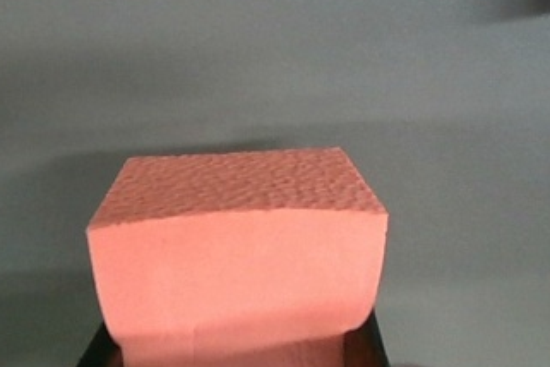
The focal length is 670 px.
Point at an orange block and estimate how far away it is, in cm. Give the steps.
Position in the image: (237, 263)
Endpoints: (110, 331), (363, 319)
Span in the image = √((363 − 110)² + (331 − 319)²) = 253 px
Physical span ≈ 5.3 cm
Depth = focal length × physical span ÷ span in the image = 670 × 5.3 ÷ 253 = 14.0 cm
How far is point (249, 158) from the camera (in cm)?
17.8
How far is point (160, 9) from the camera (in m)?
0.234
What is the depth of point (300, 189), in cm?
14.8
